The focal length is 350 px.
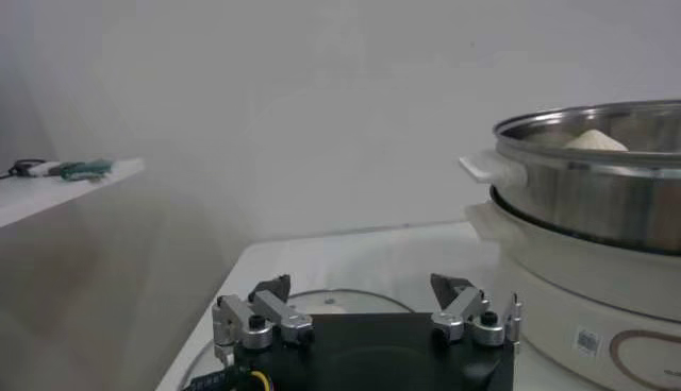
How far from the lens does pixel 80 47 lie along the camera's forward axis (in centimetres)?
60.4

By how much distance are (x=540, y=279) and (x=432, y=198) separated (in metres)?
0.373

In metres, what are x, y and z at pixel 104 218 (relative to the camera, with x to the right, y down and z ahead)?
(-0.485, 0.035, 0.716)

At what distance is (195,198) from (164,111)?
0.566ft

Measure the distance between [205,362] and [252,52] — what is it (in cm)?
48.5

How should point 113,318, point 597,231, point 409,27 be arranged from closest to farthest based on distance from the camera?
point 597,231
point 409,27
point 113,318

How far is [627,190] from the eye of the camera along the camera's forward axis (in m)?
0.240

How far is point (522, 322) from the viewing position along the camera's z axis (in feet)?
1.156

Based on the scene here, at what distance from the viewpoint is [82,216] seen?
2.344 feet

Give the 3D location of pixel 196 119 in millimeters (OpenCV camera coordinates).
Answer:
(-265, -150, 643)

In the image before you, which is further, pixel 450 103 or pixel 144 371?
pixel 144 371

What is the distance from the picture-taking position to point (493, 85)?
610mm

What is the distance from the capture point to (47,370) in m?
0.855

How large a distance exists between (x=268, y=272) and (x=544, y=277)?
0.416 meters

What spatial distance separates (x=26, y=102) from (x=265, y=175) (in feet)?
1.492

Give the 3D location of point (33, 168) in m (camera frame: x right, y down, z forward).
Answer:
(-0.461, -0.049, 0.522)

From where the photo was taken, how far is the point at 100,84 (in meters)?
0.626

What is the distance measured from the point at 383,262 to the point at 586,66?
0.485m

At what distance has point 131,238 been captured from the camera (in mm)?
730

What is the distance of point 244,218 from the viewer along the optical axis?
2.329 ft

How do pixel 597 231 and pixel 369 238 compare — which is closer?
pixel 597 231

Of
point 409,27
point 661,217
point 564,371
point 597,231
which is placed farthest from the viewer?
point 409,27

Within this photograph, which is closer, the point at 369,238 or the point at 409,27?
the point at 409,27
